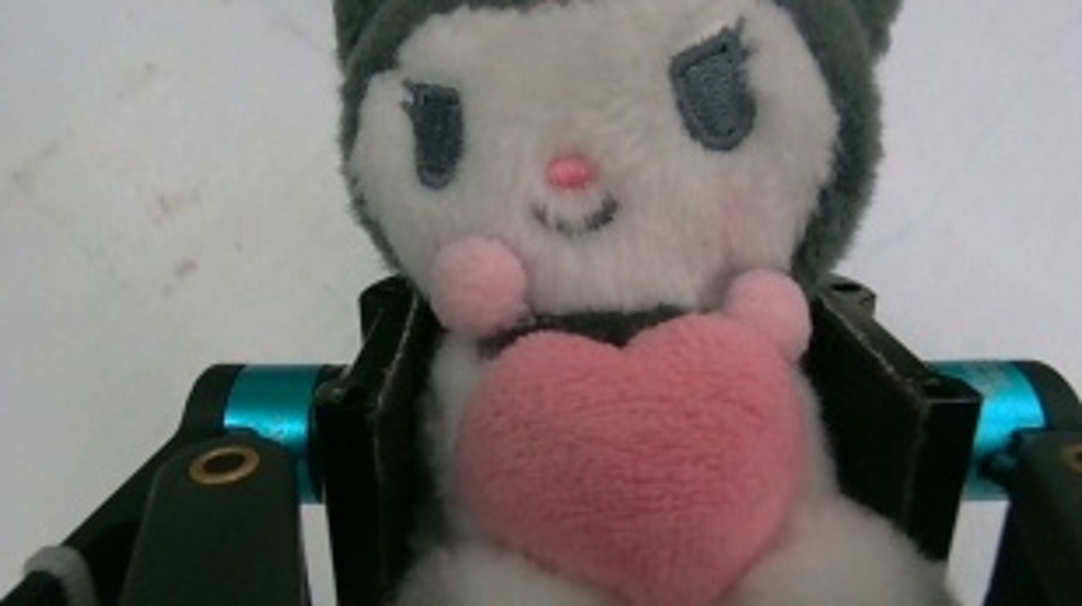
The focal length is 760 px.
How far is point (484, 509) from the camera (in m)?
0.072
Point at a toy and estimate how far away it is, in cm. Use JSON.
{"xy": [611, 229], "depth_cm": 7.8}
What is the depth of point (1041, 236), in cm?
23.6
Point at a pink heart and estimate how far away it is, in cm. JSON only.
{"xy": [632, 464], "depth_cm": 6.6}
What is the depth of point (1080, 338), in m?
0.221
